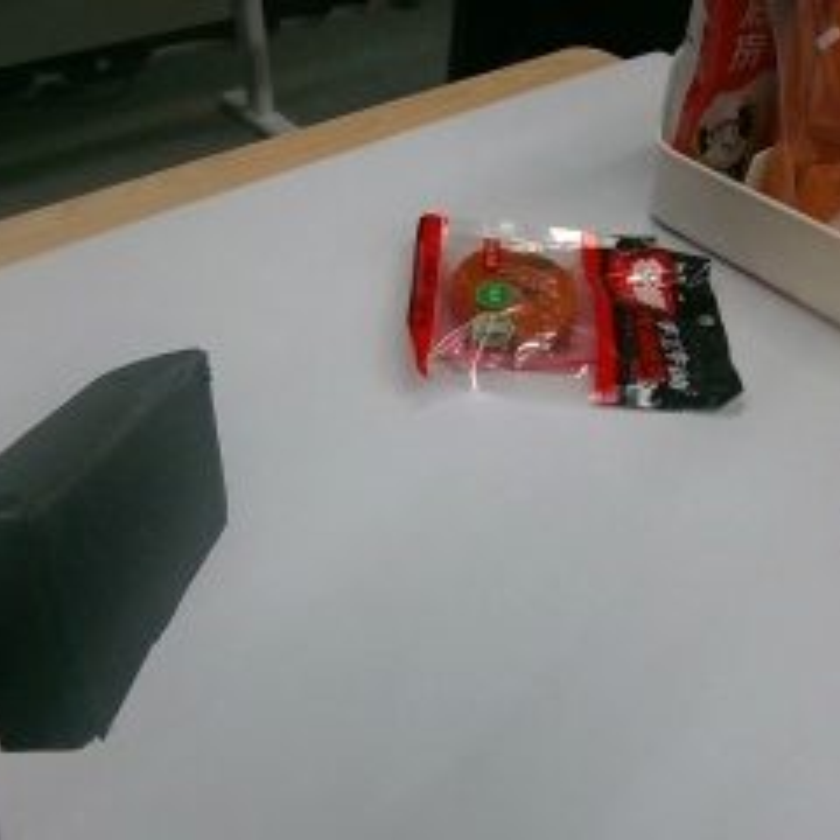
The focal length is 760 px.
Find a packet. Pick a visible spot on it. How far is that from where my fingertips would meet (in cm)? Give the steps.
Where the fingertips would meet: at (523, 388), depth ≈ 10.8 cm
Packet: at (558, 302), depth ≈ 35.6 cm
Forward = object depth - fingertip depth = 35.6 - 10.8 = 24.8 cm
Right of the fingertips ≈ 2.7 cm
Down from the fingertips ≈ -5.1 cm
Straight-line distance = √(forward² + right² + down²) = √(24.8² + 2.7² + (-5.1)²) = 25.5 cm
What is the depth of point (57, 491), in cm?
6.4
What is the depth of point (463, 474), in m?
0.303
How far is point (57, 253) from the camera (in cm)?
37.7
